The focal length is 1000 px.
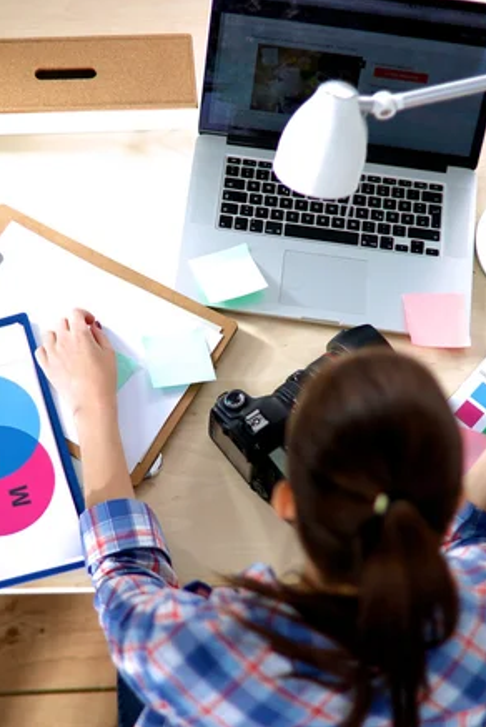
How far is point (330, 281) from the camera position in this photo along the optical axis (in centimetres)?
120

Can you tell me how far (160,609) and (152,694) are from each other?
71 mm

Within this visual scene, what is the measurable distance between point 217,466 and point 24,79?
557 mm

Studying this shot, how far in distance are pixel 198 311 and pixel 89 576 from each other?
0.33m

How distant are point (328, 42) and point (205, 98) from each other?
0.55ft

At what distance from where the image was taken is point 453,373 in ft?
3.83

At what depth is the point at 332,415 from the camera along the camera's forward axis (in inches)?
29.1

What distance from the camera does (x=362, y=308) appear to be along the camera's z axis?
1188 millimetres

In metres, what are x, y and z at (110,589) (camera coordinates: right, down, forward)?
(-0.12, 0.21, 0.93)

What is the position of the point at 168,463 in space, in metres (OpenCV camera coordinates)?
(-0.08, 0.11, 1.09)

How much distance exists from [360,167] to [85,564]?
480 mm

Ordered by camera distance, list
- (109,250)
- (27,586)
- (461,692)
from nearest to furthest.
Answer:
(461,692) → (27,586) → (109,250)

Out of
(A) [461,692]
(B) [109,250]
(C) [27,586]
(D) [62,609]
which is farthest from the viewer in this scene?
(D) [62,609]

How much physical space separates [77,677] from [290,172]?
3.00ft

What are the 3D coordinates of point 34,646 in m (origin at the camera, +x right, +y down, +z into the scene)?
(-0.32, 0.43, 1.50)

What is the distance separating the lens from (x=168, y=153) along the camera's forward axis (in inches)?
50.2

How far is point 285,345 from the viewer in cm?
117

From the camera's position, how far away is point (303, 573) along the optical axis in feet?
2.62

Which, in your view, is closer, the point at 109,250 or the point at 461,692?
the point at 461,692

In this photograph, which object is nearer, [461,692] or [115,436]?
[461,692]

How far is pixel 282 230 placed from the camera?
122 cm

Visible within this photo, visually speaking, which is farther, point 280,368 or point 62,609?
point 62,609

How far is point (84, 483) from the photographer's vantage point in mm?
1040
